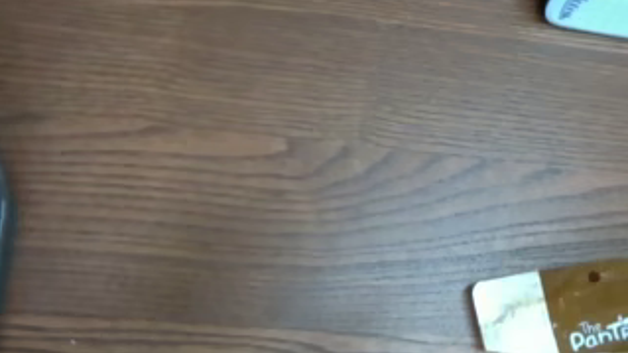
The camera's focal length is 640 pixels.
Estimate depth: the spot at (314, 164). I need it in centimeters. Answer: It's about 43.1 cm away.
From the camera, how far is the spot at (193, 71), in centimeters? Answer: Its depth is about 44.7 cm.
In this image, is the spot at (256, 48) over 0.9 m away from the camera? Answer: no
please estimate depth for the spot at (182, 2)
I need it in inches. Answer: 18.0 in.
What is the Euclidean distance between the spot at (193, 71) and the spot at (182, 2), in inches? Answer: Best guess: 1.9 in.
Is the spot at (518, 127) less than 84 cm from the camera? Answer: yes
